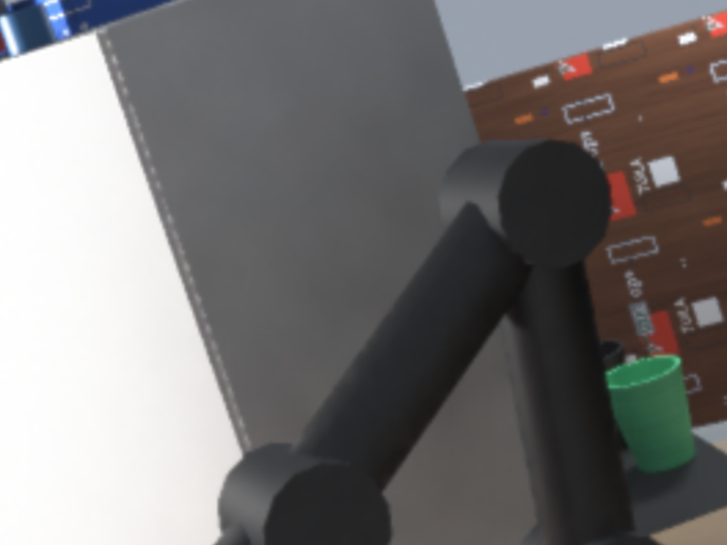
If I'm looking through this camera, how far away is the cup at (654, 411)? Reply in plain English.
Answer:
1.59m, roughly.
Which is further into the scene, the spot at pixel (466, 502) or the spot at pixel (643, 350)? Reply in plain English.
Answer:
The spot at pixel (643, 350) lies farther out.
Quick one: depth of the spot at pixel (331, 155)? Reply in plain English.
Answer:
The spot at pixel (331, 155) sits about 1.25m away.
